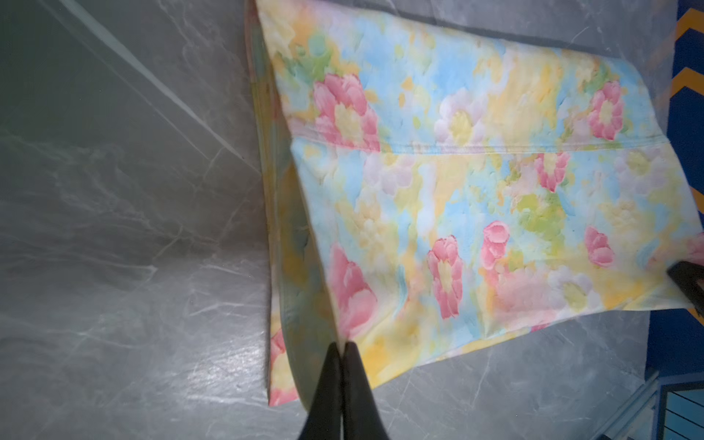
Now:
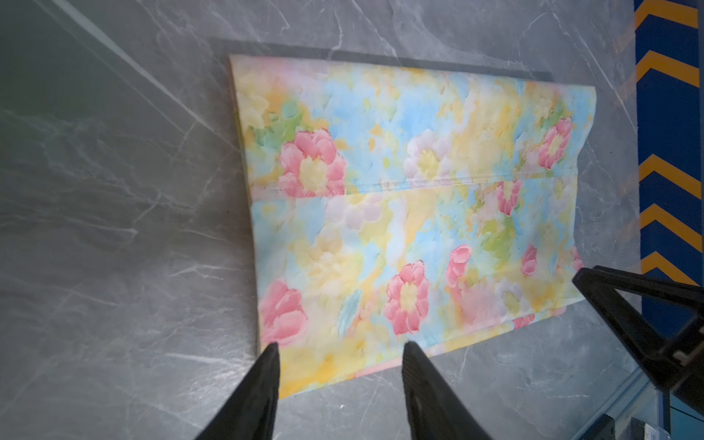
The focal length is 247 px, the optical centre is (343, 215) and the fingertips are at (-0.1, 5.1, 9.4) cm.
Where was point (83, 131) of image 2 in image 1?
[99, 159]
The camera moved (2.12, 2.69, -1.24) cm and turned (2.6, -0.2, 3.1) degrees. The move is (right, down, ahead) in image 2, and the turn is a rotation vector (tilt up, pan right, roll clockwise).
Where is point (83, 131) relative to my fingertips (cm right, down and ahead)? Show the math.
In image 1: (99, 159)
Lens distortion: small
With the camera's turn undone = (99, 159) rotated by (-2.6, 0.2, -3.1) degrees = (100, 184)
Parallax in y = 184 - 131 = 53 px
Pixels from centre = 184 - 215 = -31 px
Depth = (focal length × move down - pixels from centre × move ahead) / parallax = (247 × 2.69 - (-31) × (-1.24)) / 53 = (664.43 - 38.44) / 53 = 625.99 / 53 = 11.8 cm
Right of the camera ≈ -12.5 cm
Down from the camera ≈ -3.8 cm
Offset = (right, down, depth) - fingertips = (-12.5, -3.8, 11.8) - (-0.1, 5.1, 9.4) = (-12.4, -8.9, 2.4) cm
Between the fingers? no
